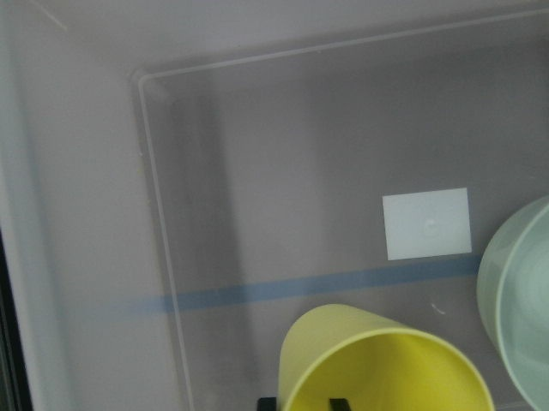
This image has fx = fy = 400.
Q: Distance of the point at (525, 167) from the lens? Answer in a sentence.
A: It's about 212 millimeters away.
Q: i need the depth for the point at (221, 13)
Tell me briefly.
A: Looks like 188 millimeters.
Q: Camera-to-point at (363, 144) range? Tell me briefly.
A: 214 millimeters.
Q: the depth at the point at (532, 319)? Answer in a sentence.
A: That's 215 millimeters.
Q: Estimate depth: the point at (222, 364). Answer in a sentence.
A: Its depth is about 223 millimeters.
